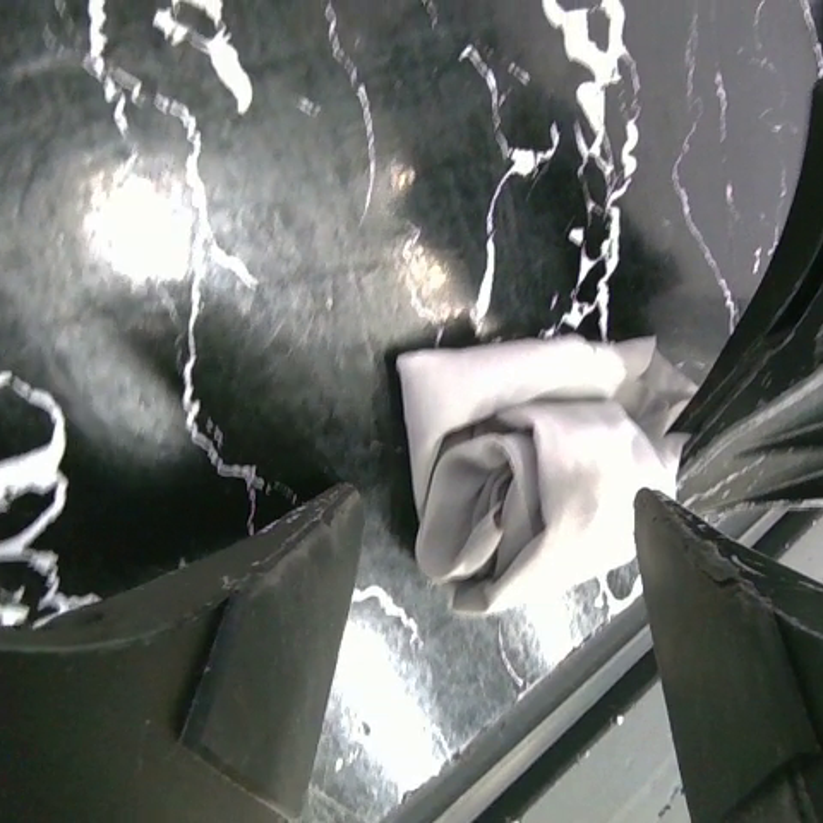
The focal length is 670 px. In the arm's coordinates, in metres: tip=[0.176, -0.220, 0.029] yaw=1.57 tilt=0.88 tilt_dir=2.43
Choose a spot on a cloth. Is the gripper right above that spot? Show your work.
Cloth: at (537, 436)
Where the gripper would land: (456, 486)
Offset right in the picture ≈ 0.017 m
Offset up in the picture ≈ 0.012 m
Picture right, in the arm's axes = (cos(yaw), sin(yaw)) = (cos(1.57), sin(1.57)) = (0.001, 1.000)
Picture up, in the arm's axes = (-sin(yaw), cos(yaw)) = (-1.000, 0.001)
Move = offset right * picture right + offset up * picture up = 0.017 * (0.001, 1.000) + 0.012 * (-1.000, 0.001) = (-0.012, 0.017) m
Goal = tip + move = (0.176, -0.220) + (-0.012, 0.017) = (0.164, -0.203) m
Distance to move = sqrt((-0.012)^2 + 0.017^2) = 0.021 m
Lined up (within 0.02 m)? 0.021 >= 0.02, so no
